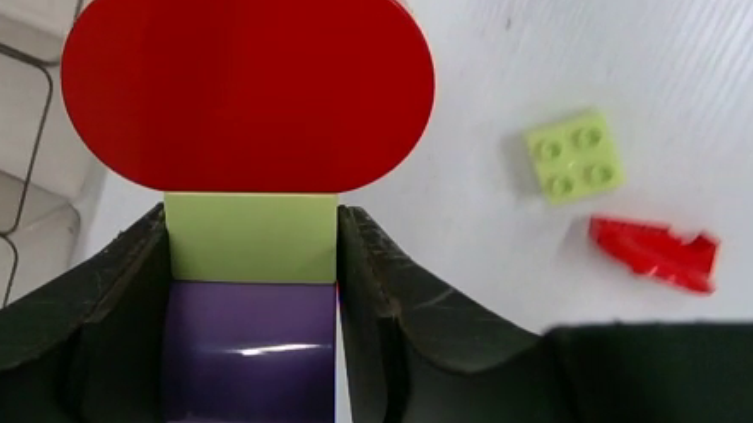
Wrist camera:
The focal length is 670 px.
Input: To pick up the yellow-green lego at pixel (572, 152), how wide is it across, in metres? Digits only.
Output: 0.032
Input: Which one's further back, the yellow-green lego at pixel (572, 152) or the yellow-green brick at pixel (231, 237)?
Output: yellow-green lego
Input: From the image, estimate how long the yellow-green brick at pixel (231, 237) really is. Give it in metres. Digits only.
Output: 0.031
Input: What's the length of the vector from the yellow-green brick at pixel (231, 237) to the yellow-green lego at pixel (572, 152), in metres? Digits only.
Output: 0.200
